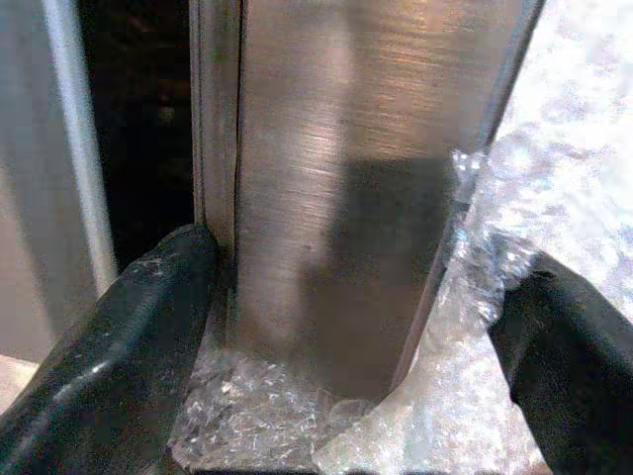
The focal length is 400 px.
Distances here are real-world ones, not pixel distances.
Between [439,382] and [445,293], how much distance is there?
0.034m

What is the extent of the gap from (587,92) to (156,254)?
90mm

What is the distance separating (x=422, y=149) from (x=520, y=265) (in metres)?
0.029

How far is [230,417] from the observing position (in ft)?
0.364

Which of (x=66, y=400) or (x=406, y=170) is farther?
(x=406, y=170)

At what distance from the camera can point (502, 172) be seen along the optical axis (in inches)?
3.40

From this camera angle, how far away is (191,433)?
4.29 inches

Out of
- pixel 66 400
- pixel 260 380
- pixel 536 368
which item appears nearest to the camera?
pixel 66 400

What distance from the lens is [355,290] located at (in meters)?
0.092

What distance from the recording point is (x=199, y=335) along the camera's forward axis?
8.5 centimetres

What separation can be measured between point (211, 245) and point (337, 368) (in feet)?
0.153

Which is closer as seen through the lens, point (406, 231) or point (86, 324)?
point (86, 324)

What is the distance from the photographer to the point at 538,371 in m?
0.072

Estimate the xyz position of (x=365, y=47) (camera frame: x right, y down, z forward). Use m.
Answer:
(0.008, -0.032, 0.068)

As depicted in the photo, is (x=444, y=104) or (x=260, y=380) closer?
(x=444, y=104)

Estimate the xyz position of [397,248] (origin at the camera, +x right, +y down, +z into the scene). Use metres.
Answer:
(0.016, 0.003, 0.085)

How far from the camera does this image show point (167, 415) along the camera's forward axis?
70 millimetres

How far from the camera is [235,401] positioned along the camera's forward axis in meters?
0.110

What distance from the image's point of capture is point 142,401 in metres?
0.062

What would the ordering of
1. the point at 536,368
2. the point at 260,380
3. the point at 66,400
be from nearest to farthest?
the point at 66,400 < the point at 536,368 < the point at 260,380

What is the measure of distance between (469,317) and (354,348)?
29mm

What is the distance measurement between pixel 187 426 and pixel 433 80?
0.338 feet

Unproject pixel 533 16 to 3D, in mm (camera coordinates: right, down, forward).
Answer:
(34, -35, 65)
